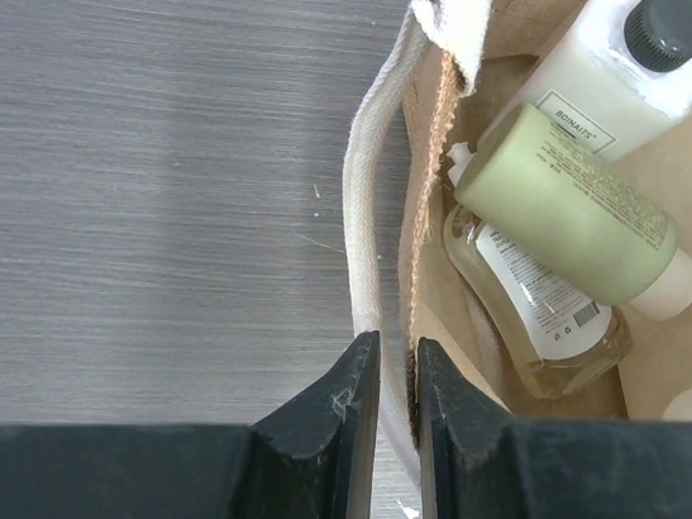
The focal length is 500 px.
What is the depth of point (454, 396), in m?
0.095
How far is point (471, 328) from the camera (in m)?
0.371
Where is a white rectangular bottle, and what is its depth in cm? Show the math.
Position in the image: (633, 67)
Edges: (557, 44), (667, 130)
Size in pixels = sqrt((667 - 557)^2 + (130 - 44)^2) = 140 px
True size ≈ 7.2 cm
Depth = focal length * true size / size in pixels = 500 * 7.2 / 140 = 25.7 cm
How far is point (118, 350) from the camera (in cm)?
33.7
